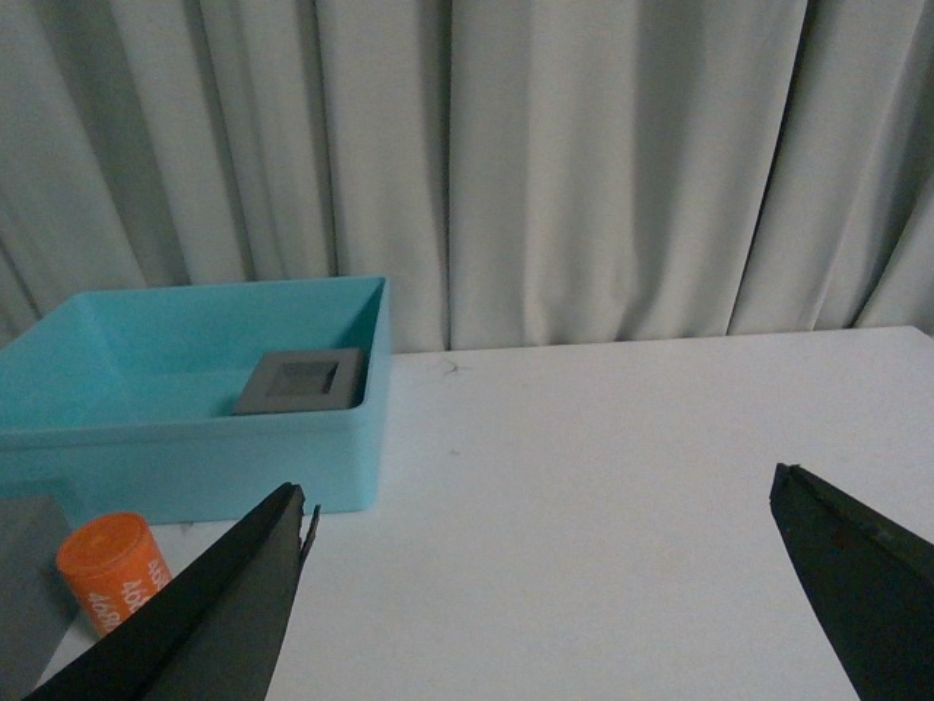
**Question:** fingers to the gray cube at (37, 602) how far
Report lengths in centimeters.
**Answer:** 38.5

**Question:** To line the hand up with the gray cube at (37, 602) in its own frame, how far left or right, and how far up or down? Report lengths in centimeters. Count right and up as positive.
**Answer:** [-26.8, -23.2]

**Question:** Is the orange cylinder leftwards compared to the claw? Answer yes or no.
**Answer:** yes

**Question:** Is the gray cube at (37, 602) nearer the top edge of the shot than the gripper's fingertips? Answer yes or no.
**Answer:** no

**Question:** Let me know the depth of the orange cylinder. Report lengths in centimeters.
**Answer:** 31.5

